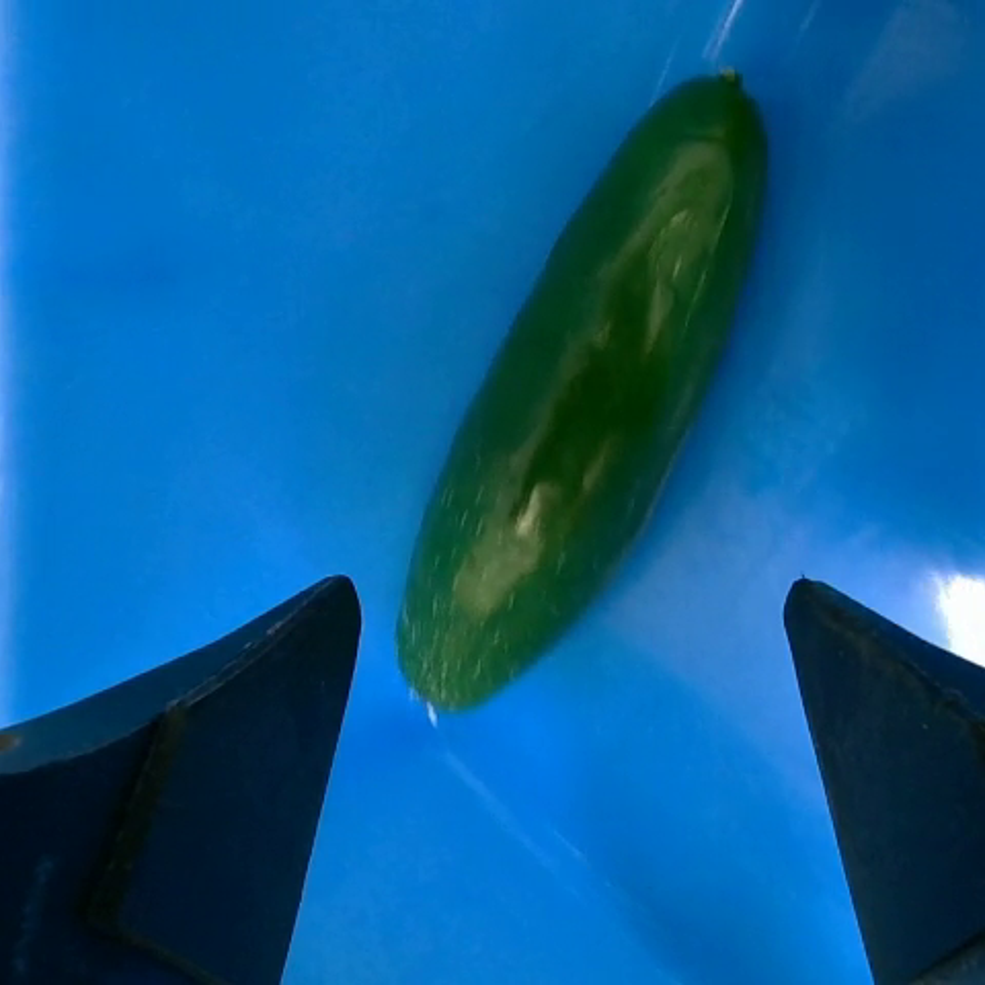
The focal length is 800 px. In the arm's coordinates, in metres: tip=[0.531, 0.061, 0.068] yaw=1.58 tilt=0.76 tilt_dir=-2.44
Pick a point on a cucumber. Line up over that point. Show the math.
Cucumber: pixel (587, 392)
Spot straight below the gripper: (697, 524)
Offset right in the picture ≈ -0.013 m
Offset up in the picture ≈ 0.035 m
Picture right, in the arm's axes = (cos(yaw), sin(yaw)) = (cos(1.58), sin(1.58)) = (-0.009, 1.000)
Picture up, in the arm's axes = (-sin(yaw), cos(yaw)) = (-1.000, -0.009)
Move = offset right × picture right + offset up × picture up = -0.013 × (-0.009, 1.000) + 0.035 × (-1.000, -0.009) = (-0.035, -0.013) m
New position = tip + move = (0.531, 0.061) + (-0.035, -0.013) = (0.496, 0.048) m
Length of the move = √((-0.035)² + (-0.013)²) = 0.037 m
Lined up before moving (within 0.02 m)? 0.037 ≥ 0.02, so no
